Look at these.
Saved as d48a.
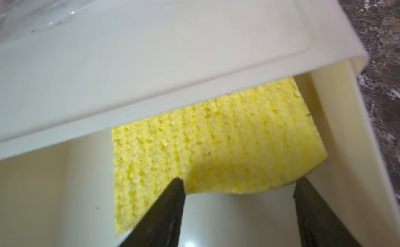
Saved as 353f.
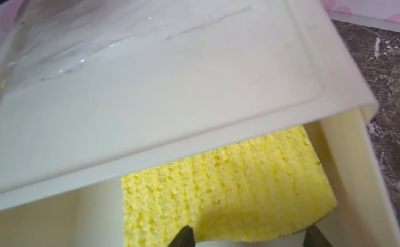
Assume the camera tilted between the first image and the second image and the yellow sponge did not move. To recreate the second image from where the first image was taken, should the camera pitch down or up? up
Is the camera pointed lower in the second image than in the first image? no
